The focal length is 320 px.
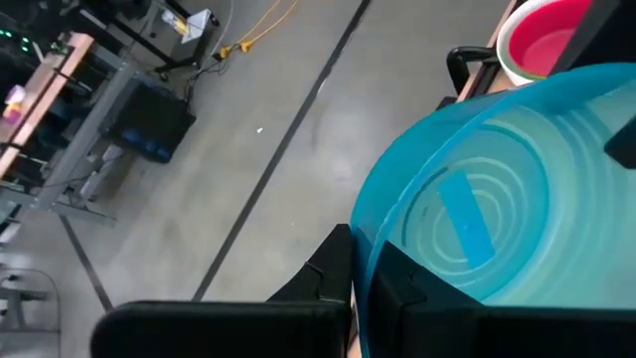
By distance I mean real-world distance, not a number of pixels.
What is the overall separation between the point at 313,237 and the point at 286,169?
473 mm

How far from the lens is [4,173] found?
202.8 centimetres

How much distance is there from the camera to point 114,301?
2244 mm

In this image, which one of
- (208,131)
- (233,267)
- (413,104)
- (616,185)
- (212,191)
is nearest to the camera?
(616,185)

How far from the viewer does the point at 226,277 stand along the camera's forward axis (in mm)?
1815

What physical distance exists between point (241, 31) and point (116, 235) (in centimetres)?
198.3

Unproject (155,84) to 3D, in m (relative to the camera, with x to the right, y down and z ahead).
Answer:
(-1.280, -0.762, 2.472)

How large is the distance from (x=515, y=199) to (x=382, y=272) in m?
0.087

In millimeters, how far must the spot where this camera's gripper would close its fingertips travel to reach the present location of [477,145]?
60

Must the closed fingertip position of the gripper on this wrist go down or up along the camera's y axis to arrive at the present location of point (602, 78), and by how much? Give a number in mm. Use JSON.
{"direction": "up", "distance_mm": 52}

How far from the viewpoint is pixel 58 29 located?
93.45 inches

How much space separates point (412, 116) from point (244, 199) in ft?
3.564

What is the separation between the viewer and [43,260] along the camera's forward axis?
10.018 ft

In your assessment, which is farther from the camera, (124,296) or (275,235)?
(124,296)

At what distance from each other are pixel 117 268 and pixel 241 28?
2.187 m

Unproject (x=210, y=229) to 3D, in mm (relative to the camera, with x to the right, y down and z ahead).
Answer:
(-703, 296, 2038)

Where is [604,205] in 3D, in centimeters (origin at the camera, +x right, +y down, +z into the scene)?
(11.1, 0.9, 12.4)

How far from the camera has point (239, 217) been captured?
194.0 cm

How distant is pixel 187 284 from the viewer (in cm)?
194.8

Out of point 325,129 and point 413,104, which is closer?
point 413,104

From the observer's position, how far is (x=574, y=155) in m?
0.122

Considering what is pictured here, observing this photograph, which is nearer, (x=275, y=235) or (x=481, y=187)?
(x=481, y=187)

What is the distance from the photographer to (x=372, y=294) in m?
0.079

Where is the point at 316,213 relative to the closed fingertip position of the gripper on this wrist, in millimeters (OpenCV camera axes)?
(-33, 140, 1555)

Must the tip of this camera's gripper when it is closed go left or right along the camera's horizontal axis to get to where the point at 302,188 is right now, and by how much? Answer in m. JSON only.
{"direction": "left", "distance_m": 0.111}

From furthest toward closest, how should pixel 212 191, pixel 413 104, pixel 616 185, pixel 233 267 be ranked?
pixel 212 191 > pixel 233 267 > pixel 413 104 > pixel 616 185

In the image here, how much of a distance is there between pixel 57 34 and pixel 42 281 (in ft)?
7.032
